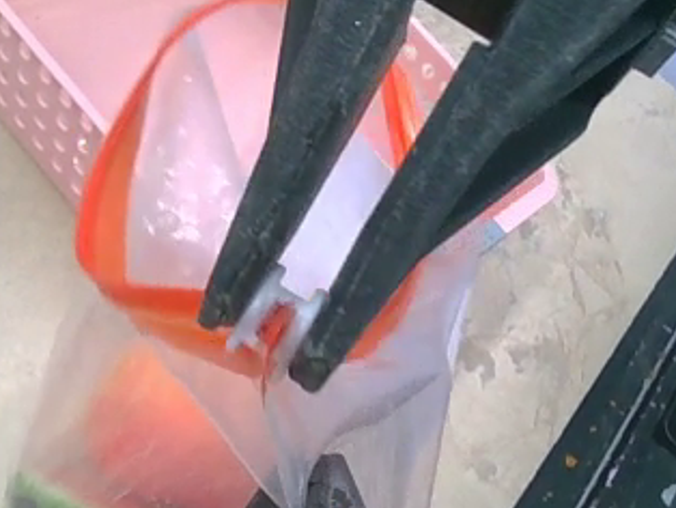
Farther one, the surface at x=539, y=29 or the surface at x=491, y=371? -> The surface at x=491, y=371.
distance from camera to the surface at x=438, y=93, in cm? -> 48.6 centimetres.
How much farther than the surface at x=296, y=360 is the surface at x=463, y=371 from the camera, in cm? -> 35.7 centimetres.
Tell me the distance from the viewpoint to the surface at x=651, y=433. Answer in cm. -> 49.6 centimetres.
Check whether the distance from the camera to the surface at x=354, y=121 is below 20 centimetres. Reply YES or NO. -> YES.
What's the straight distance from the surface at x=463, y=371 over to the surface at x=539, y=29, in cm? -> 38.3 centimetres.
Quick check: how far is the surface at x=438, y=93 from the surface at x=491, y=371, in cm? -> 16.1 centimetres.
